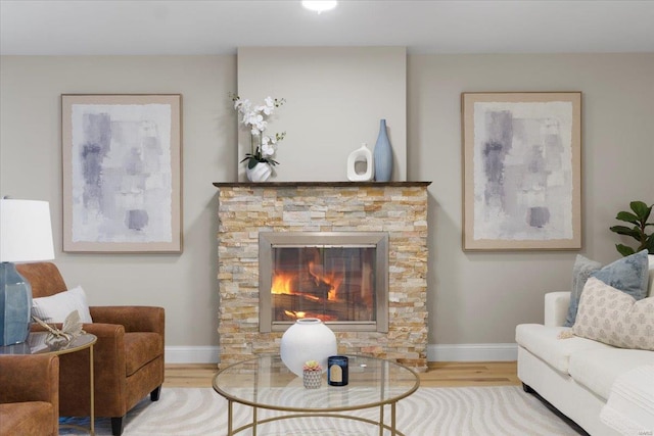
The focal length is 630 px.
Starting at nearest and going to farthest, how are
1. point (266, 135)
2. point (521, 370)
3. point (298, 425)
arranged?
1. point (298, 425)
2. point (521, 370)
3. point (266, 135)

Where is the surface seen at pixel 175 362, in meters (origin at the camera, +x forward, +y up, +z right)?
(5.12, -1.18, -1.24)

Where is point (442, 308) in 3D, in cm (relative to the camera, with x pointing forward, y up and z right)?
(517, -75, 96)

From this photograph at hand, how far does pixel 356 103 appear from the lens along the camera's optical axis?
496 cm

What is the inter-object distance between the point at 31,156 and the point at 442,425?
3.85 meters

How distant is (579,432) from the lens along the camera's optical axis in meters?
3.38

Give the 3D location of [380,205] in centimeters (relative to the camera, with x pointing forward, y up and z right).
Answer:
(473, 9, 40)

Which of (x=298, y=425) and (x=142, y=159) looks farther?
(x=142, y=159)

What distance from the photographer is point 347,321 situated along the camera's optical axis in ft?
15.7

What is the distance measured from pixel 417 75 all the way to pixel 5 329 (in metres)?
3.62

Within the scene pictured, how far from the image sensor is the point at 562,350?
11.1 ft

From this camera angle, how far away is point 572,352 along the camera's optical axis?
10.9 ft

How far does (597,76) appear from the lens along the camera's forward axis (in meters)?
5.19

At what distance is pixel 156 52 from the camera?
16.6ft

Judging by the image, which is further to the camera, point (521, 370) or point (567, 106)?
point (567, 106)

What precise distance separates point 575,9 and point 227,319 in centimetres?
325

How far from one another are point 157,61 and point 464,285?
10.2 feet

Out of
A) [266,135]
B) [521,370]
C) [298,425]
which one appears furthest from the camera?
[266,135]

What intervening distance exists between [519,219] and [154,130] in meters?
3.06

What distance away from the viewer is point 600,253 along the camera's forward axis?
518 centimetres

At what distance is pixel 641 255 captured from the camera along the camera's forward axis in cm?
362

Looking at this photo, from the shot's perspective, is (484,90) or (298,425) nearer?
(298,425)

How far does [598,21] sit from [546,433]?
110 inches
